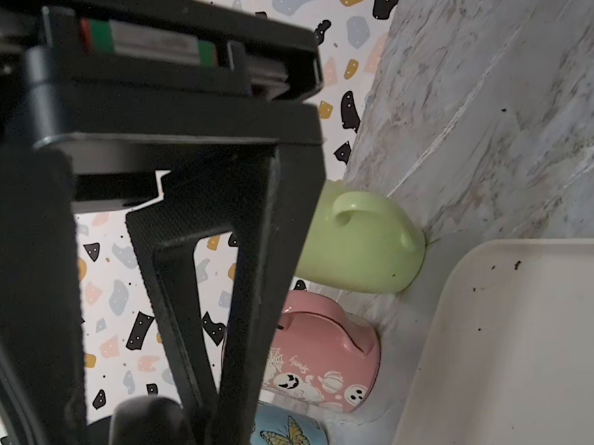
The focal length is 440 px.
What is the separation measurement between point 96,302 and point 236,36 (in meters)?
0.54

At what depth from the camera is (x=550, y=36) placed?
36.6cm

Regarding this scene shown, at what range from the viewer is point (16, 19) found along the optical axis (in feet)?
0.20

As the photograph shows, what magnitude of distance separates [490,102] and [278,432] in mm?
303

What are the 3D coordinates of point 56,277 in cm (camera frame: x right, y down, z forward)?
(-3.7, 0.8, 6.1)

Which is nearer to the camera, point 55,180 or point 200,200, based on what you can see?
point 55,180

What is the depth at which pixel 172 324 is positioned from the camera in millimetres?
123

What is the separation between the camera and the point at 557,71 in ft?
1.14

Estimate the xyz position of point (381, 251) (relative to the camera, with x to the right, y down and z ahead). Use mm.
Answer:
(61, 24, 380)

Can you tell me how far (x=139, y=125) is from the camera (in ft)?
0.23

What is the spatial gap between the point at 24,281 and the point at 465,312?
314 mm

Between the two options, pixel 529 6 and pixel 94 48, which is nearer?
pixel 94 48

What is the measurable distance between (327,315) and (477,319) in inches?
3.62

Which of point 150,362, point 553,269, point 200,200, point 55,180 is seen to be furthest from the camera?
point 150,362

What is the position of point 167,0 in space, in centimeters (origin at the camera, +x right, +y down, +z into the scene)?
(-2.4, -3.7, 8.1)

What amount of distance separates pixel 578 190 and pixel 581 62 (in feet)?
0.27

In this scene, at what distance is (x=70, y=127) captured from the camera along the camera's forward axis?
6.1 centimetres

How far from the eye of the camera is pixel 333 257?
0.37 metres

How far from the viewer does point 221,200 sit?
4.28 inches

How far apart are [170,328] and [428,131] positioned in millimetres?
387

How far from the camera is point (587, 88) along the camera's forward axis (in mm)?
319

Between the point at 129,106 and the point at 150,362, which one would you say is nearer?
the point at 129,106

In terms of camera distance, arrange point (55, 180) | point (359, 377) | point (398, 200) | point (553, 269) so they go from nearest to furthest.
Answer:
point (55, 180) → point (553, 269) → point (359, 377) → point (398, 200)
